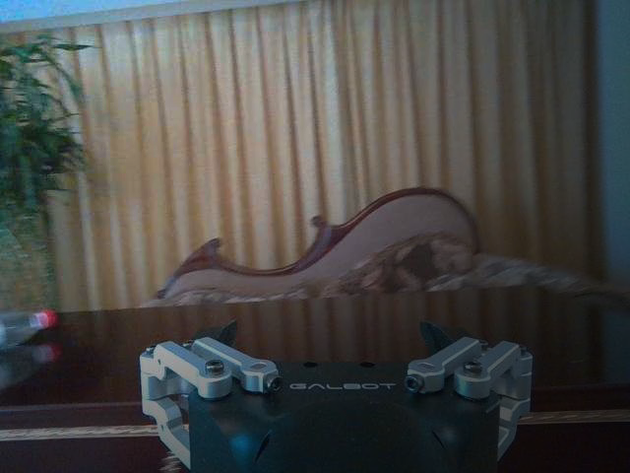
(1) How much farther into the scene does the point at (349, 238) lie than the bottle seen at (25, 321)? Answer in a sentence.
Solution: The point at (349, 238) is 131 centimetres farther back.
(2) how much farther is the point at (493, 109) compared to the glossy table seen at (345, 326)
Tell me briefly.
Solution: About 179 centimetres further away.
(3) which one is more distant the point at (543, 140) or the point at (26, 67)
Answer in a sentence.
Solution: The point at (543, 140) is more distant.
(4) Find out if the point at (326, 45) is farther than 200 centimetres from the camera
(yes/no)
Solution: Yes.
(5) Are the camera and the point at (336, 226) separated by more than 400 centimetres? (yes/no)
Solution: No.
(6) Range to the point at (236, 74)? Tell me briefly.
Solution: 251 centimetres or so.
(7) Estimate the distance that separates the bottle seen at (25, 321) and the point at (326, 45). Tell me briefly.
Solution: Roughly 229 centimetres in a straight line.
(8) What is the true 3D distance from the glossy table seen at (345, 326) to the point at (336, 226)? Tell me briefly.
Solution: Roughly 141 centimetres in a straight line.
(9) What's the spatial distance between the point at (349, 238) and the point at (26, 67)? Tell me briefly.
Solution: Roughly 193 centimetres.
